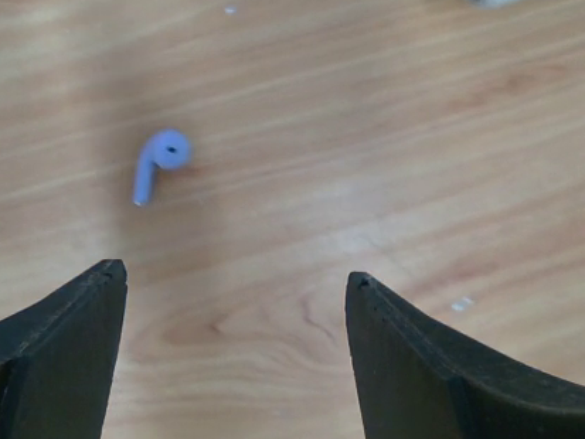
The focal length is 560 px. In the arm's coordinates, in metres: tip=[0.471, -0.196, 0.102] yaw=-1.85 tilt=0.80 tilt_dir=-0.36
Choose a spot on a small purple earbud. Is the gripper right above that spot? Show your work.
Small purple earbud: pixel (166, 152)
Going straight down, the gripper lands at: (216, 236)
Error right in the image ≈ -0.021 m
Error up in the image ≈ 0.034 m
Image right, in the arm's axes = (cos(yaw), sin(yaw)) = (cos(-1.85), sin(-1.85)) = (-0.276, -0.961)
Image up, in the arm's axes = (-sin(yaw), cos(yaw)) = (0.961, -0.276)
Move = error right × image right + error up × image up = -0.021 × (-0.276, -0.961) + 0.034 × (0.961, -0.276) = (0.038, 0.011) m
New position = tip + move = (0.471, -0.196) + (0.038, 0.011) = (0.509, -0.185) m
Length of the move = √(0.038² + 0.011²) = 0.040 m
Lined up (within 0.02 m)? 0.040 ≥ 0.02, so no
